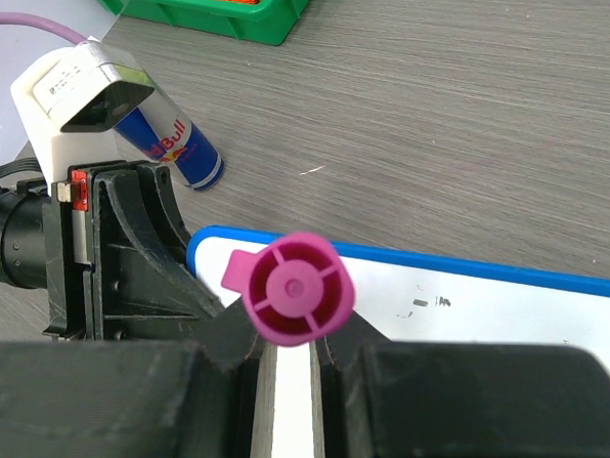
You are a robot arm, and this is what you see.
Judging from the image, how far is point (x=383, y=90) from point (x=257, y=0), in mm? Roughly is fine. Best guess: 186 millimetres.
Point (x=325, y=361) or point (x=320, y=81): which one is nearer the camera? The closer one is point (x=325, y=361).
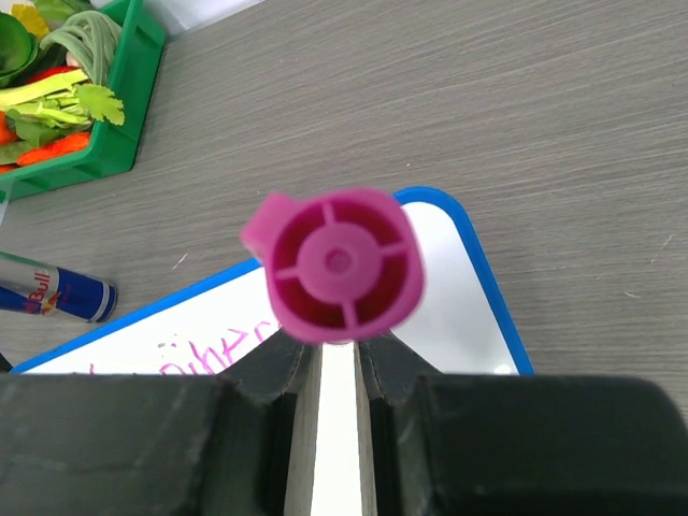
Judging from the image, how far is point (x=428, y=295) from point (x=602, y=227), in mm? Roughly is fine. Best guess: 159 millimetres.
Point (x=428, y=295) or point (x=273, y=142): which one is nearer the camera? The closer one is point (x=428, y=295).
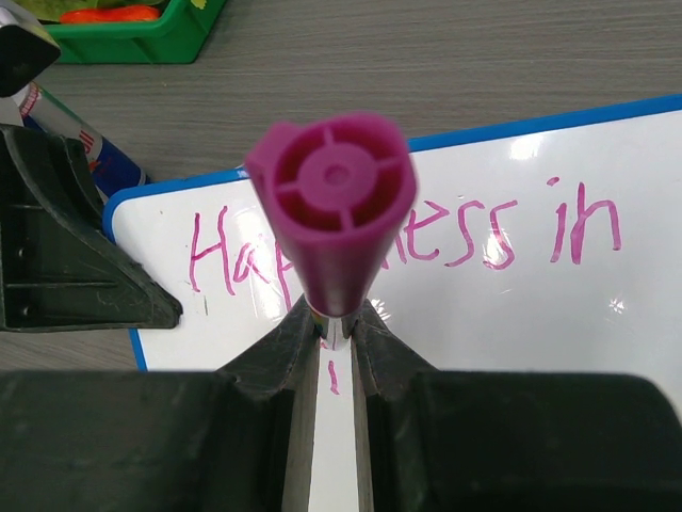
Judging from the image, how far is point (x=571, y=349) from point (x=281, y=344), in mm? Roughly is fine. Best guess: 137 millimetres.
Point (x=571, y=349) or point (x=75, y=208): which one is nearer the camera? The closer one is point (x=571, y=349).
